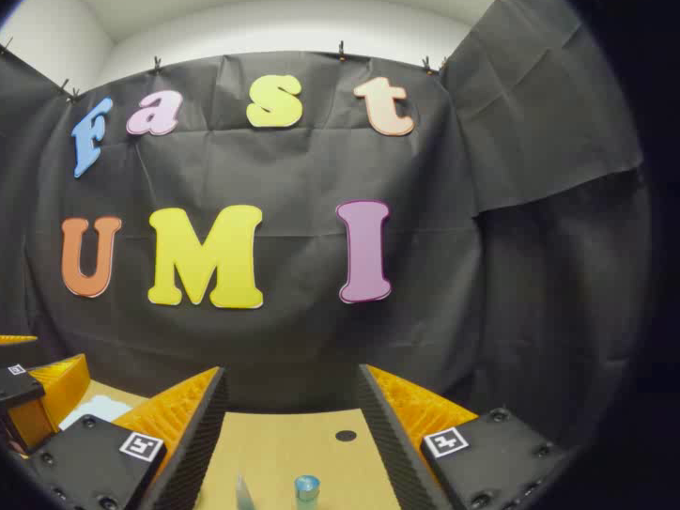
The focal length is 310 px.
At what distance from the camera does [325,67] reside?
0.924m

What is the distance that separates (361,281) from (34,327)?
1.326 meters

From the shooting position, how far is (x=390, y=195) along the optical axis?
91.2 centimetres

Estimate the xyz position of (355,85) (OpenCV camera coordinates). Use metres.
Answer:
(0.084, -0.685, 0.952)

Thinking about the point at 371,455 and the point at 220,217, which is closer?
the point at 371,455

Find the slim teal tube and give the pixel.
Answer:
(245,499)

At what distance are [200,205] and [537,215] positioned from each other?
1.056 meters

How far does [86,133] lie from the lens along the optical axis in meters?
0.815

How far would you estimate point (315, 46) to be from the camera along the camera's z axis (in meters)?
0.997

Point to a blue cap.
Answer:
[308,482]

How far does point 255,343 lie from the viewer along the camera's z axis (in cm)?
81.8

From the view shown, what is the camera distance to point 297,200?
0.866 m

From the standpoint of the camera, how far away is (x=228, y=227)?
830 mm

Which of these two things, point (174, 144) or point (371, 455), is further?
point (174, 144)

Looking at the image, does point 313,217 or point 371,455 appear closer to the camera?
point 371,455

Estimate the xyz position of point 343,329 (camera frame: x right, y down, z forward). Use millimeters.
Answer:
(15, 240, 870)

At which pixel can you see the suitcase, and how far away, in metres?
(95, 410), 0.605 metres

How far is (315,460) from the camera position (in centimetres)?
56.5

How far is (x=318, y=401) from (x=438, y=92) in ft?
4.384

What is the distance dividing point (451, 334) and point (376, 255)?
404 mm
